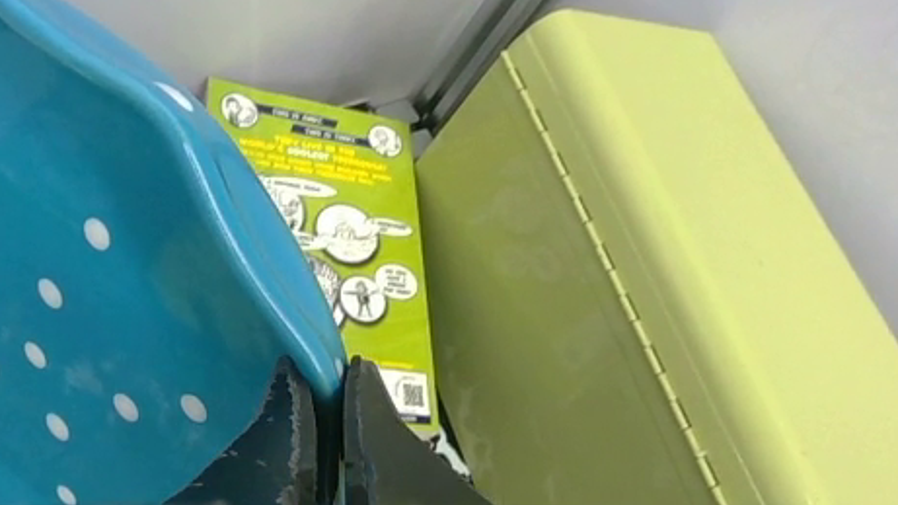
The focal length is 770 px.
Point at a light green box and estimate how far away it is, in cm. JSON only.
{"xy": [645, 293], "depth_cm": 33.0}
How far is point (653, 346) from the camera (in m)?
0.329
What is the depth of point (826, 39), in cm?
39.0
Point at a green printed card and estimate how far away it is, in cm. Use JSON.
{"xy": [330, 221], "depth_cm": 42.7}
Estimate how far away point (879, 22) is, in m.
0.370
